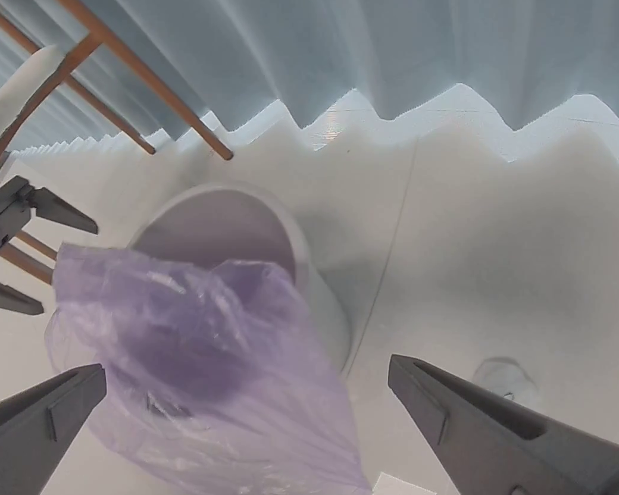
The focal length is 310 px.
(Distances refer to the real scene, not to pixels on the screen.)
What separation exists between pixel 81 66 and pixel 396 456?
99.3 cm

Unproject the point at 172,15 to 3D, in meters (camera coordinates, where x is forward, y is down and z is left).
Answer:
(0.428, -0.420, 0.232)

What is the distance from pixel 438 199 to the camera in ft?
1.528

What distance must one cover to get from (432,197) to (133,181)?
2.697ft

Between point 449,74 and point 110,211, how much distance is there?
93.0 centimetres

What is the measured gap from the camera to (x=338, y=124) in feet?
1.993

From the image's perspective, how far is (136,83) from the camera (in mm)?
589

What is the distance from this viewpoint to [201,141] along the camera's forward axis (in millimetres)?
768

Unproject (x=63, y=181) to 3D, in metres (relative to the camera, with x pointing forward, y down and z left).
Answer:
(1.118, -0.293, 1.126)

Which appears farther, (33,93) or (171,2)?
(171,2)

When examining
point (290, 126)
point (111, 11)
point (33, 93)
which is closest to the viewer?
point (33, 93)

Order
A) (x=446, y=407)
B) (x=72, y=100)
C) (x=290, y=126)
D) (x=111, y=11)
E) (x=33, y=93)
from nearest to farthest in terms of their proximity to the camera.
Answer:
(x=446, y=407)
(x=33, y=93)
(x=111, y=11)
(x=290, y=126)
(x=72, y=100)

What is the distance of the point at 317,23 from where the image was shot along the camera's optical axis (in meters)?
0.427

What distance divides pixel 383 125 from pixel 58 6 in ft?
2.296

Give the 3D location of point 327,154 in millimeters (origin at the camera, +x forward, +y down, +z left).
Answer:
(584, -179, -38)

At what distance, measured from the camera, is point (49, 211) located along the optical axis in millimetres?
210

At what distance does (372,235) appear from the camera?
18.98 inches

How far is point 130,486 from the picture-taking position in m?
0.409

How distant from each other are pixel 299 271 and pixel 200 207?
14.7cm

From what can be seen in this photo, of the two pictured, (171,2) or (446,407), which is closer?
(446,407)

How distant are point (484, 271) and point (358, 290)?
0.175 meters

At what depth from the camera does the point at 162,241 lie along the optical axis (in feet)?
1.040

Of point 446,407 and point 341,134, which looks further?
point 341,134
